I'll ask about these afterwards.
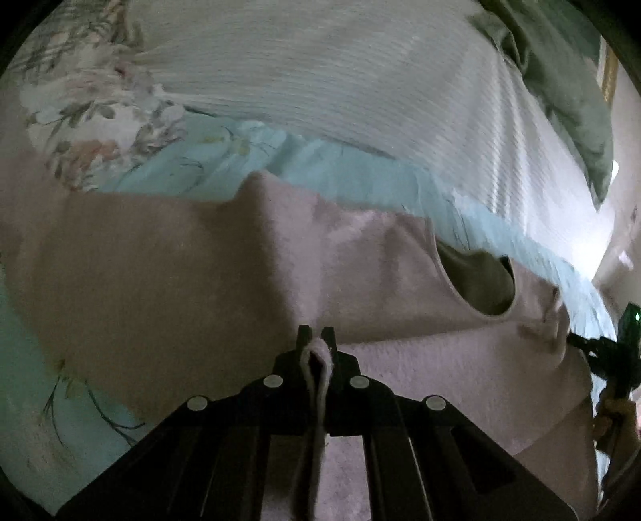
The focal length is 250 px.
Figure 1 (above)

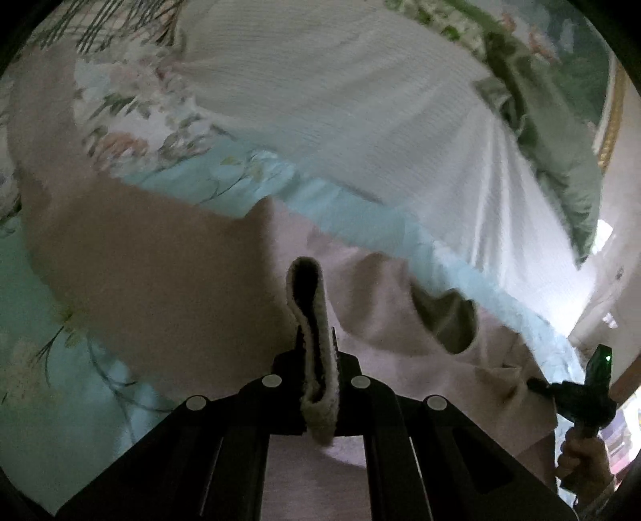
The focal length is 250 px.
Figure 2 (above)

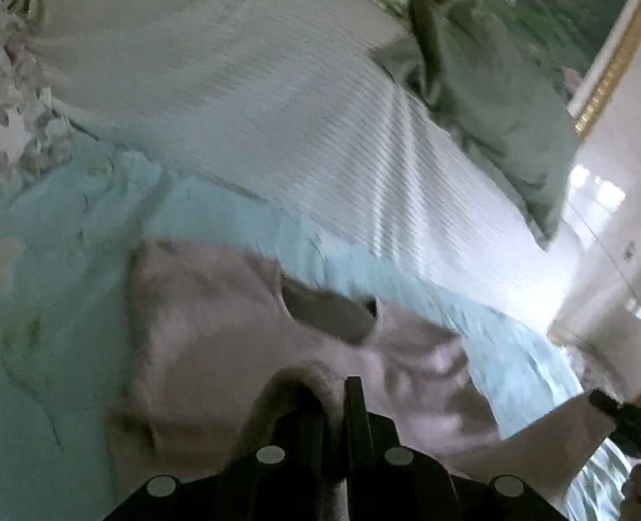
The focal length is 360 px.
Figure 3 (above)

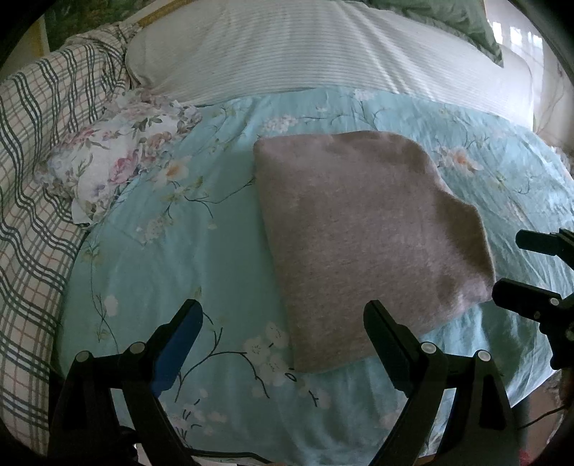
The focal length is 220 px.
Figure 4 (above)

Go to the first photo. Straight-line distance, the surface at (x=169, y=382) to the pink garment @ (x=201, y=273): 8.2 cm.
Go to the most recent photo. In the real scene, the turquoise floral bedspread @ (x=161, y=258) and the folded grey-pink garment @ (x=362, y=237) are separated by 24.9 cm, point to point.
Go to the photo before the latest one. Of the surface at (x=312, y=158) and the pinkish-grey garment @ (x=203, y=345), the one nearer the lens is the pinkish-grey garment @ (x=203, y=345).
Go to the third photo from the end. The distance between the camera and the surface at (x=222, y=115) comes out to 31.3 cm.
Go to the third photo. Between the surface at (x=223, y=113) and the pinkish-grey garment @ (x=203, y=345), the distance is 31.4 cm.
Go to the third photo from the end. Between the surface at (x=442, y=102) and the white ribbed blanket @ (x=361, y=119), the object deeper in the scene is the white ribbed blanket @ (x=361, y=119).
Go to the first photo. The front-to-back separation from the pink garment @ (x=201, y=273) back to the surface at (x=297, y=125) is 14.3 cm.
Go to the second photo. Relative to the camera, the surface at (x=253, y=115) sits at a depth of 34.0 cm.
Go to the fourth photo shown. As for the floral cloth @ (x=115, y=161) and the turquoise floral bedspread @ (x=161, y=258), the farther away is the floral cloth.
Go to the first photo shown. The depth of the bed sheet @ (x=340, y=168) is 30.0 cm.
